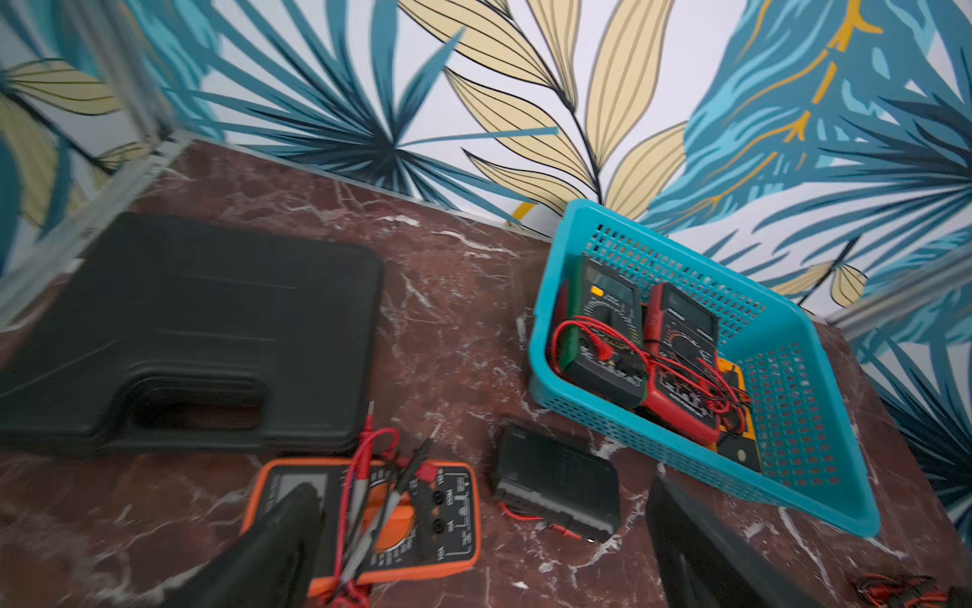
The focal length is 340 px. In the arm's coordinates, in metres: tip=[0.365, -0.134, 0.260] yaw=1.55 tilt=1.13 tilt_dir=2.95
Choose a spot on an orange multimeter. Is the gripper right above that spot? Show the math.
Orange multimeter: pixel (430, 539)
Spot straight below the gripper: (395, 543)
Offset right in the picture: about 0.026 m
Offset up in the picture: about 0.003 m
Picture right, in the arm's axes = (cos(yaw), sin(yaw)) = (cos(1.55), sin(1.55)) = (0.021, 1.000)
Picture up, in the arm's axes = (-sin(yaw), cos(yaw)) = (-1.000, 0.021)
Move = offset right * picture right + offset up * picture up = 0.026 * (0.021, 1.000) + 0.003 * (-1.000, 0.021) = (-0.002, 0.026) m
Goal = tip + move = (0.365, -0.134) + (-0.002, 0.026) = (0.363, -0.108) m
Distance to move = sqrt((-0.002)^2 + 0.026^2) = 0.026 m
Lined up (within 0.02 m)? 0.026 >= 0.02, so no
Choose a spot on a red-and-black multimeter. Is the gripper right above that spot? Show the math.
Red-and-black multimeter: pixel (680, 321)
Spot straight below the gripper: (395, 543)
Offset right in the picture: about 0.296 m
Offset up in the picture: about 0.206 m
Picture right, in the arm's axes = (cos(yaw), sin(yaw)) = (cos(1.55), sin(1.55)) = (0.021, 1.000)
Picture up, in the arm's axes = (-sin(yaw), cos(yaw)) = (-1.000, 0.021)
Move = offset right * picture right + offset up * picture up = 0.296 * (0.021, 1.000) + 0.206 * (-1.000, 0.021) = (-0.200, 0.300) m
Goal = tip + move = (0.365, -0.134) + (-0.200, 0.300) = (0.165, 0.166) m
Distance to move = sqrt((-0.200)^2 + 0.300^2) = 0.361 m
Lined up (within 0.02 m)? 0.361 >= 0.02, so no
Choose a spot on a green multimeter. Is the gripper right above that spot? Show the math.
Green multimeter: pixel (602, 294)
Spot straight below the gripper: (395, 543)
Offset right in the picture: about 0.184 m
Offset up in the picture: about 0.212 m
Picture right, in the arm's axes = (cos(yaw), sin(yaw)) = (cos(1.55), sin(1.55)) = (0.021, 1.000)
Picture up, in the arm's axes = (-sin(yaw), cos(yaw)) = (-1.000, 0.021)
Move = offset right * picture right + offset up * picture up = 0.184 * (0.021, 1.000) + 0.212 * (-1.000, 0.021) = (-0.208, 0.188) m
Goal = tip + move = (0.365, -0.134) + (-0.208, 0.188) = (0.157, 0.054) m
Distance to move = sqrt((-0.208)^2 + 0.188^2) = 0.280 m
Lined up (within 0.02 m)? 0.280 >= 0.02, so no
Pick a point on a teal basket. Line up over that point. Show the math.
Teal basket: pixel (815, 471)
Spot straight below the gripper: (395, 543)
Offset right in the picture: about 0.418 m
Offset up in the picture: about 0.060 m
Picture right, in the arm's axes = (cos(yaw), sin(yaw)) = (cos(1.55), sin(1.55)) = (0.021, 1.000)
Picture up, in the arm's axes = (-sin(yaw), cos(yaw)) = (-1.000, 0.021)
Move = offset right * picture right + offset up * picture up = 0.418 * (0.021, 1.000) + 0.060 * (-1.000, 0.021) = (-0.051, 0.419) m
Goal = tip + move = (0.365, -0.134) + (-0.051, 0.419) = (0.314, 0.285) m
Distance to move = sqrt((-0.051)^2 + 0.419^2) = 0.422 m
Lined up before the move (within 0.02 m)? 0.422 >= 0.02, so no
